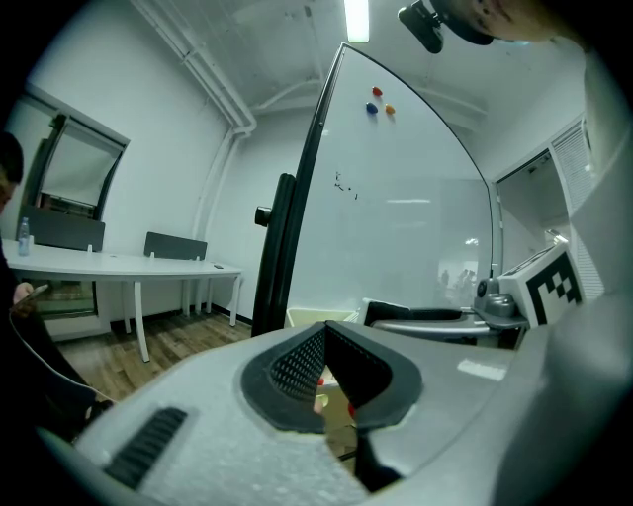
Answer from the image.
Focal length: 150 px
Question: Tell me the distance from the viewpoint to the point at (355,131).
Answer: About 0.221 m from the camera.

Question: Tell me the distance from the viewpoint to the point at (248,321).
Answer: About 1.800 m from the camera.

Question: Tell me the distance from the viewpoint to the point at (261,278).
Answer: About 0.165 m from the camera.

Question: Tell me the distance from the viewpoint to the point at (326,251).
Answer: About 0.202 m from the camera.

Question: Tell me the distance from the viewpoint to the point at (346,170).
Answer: About 0.214 m from the camera.

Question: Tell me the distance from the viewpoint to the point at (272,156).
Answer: About 1.808 m from the camera.

